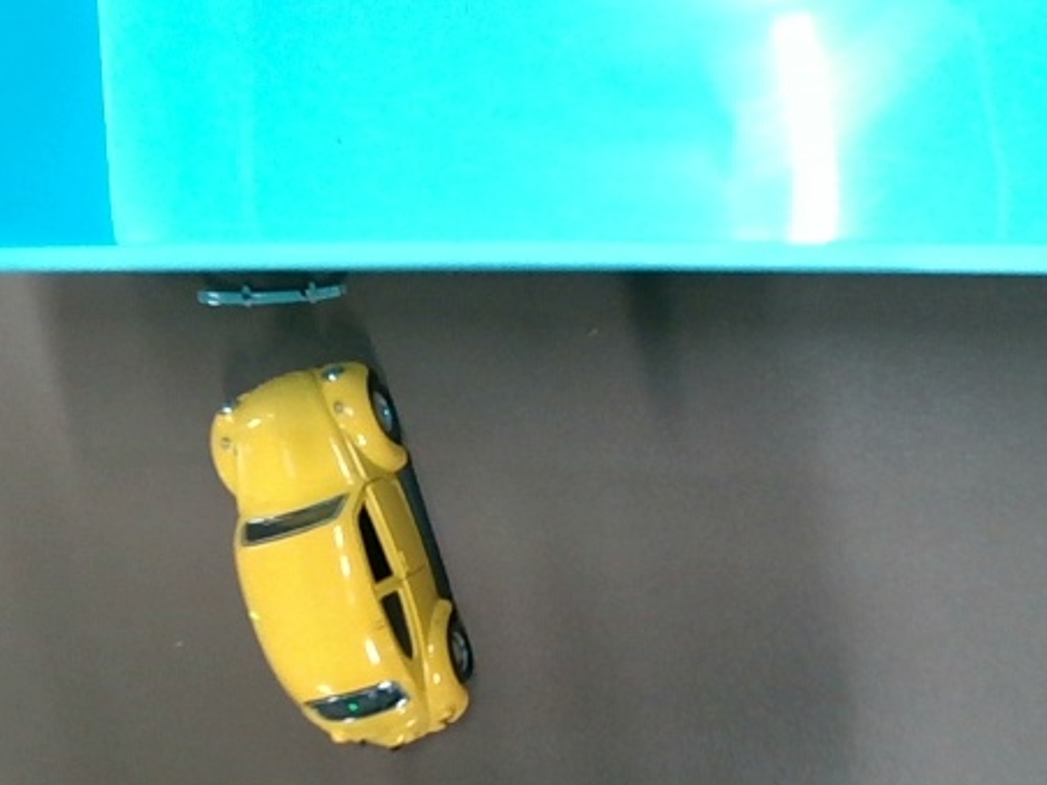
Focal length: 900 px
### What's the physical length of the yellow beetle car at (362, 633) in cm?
About 10.3 cm.

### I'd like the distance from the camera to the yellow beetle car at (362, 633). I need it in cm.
About 22.6 cm.

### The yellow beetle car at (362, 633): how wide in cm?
About 5.1 cm.

